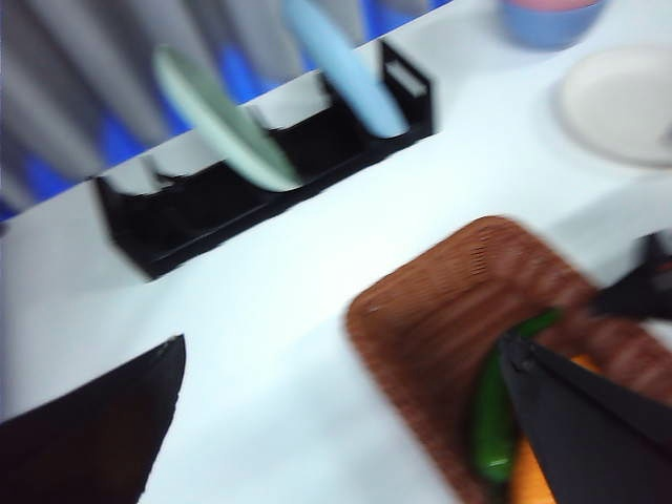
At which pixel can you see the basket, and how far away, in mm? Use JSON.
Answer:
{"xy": [453, 306], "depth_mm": 474}

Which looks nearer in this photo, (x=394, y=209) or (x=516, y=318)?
(x=516, y=318)

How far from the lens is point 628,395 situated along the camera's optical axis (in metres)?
0.09

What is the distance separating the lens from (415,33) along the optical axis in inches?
29.95

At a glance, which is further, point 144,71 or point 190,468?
point 144,71

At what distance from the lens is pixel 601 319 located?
407 mm

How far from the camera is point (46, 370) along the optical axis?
1.730 feet

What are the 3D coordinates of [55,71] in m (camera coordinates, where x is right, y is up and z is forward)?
(-0.359, 0.225, 0.594)

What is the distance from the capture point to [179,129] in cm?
72.2

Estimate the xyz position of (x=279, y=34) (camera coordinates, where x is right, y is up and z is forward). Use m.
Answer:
(-0.091, 0.309, 0.677)

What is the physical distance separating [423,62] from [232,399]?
1.786 feet

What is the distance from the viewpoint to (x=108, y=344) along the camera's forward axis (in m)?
0.53

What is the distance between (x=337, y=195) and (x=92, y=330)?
1.062 ft

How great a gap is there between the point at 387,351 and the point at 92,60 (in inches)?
19.98

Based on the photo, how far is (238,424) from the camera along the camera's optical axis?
1.489ft

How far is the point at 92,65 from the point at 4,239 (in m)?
0.27

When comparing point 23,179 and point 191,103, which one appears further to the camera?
point 23,179

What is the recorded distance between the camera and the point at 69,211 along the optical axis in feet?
2.19
